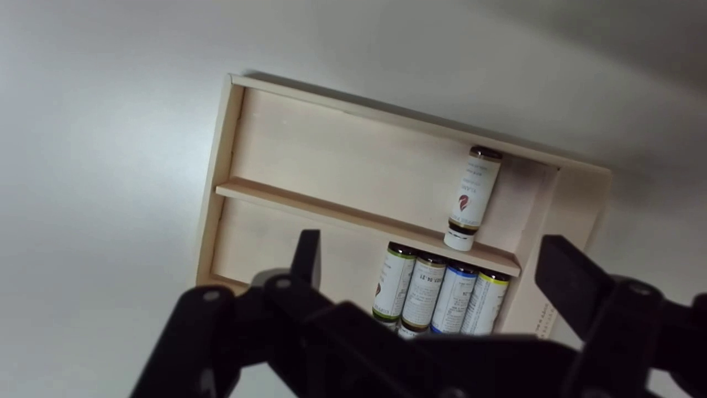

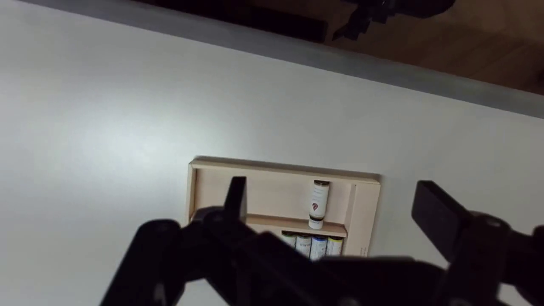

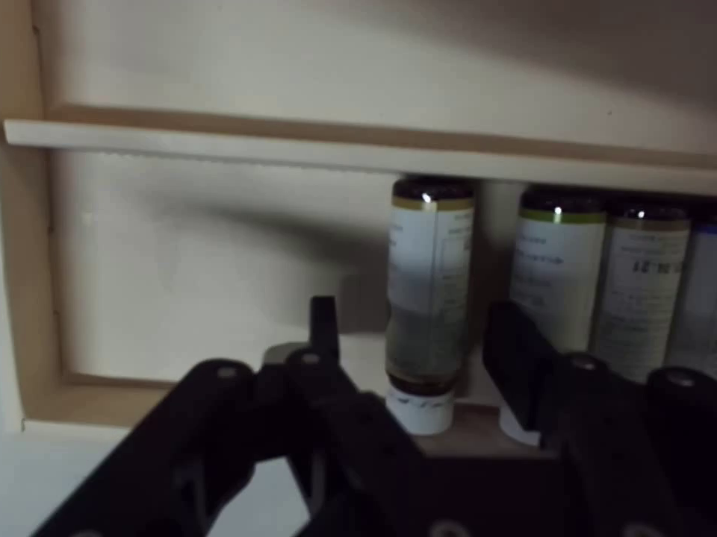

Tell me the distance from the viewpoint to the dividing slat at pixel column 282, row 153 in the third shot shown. I'd say 160 mm.
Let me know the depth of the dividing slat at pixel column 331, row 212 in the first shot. Approximately 328 mm.
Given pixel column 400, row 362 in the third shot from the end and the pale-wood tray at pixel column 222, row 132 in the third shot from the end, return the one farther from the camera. Probably the pale-wood tray at pixel column 222, row 132 in the third shot from the end.
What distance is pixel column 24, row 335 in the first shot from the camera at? Around 387 mm.
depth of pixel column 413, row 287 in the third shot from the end 325 mm, roughly.
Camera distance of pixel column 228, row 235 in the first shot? 347 mm.
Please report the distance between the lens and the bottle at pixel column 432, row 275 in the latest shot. 164 mm.
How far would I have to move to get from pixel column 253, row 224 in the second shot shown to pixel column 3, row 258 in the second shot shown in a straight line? The distance is about 410 mm.
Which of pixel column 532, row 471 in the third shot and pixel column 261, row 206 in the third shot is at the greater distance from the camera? It's pixel column 261, row 206 in the third shot.
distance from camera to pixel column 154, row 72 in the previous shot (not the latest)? Pixel column 154, row 72 in the previous shot (not the latest) sits about 448 mm away.
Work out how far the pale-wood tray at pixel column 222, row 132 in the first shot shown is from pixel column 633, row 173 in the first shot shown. Estimated: 317 mm.
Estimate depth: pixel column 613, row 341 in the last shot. Around 173 mm.
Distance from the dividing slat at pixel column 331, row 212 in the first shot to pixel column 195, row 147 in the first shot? Just about 125 mm.
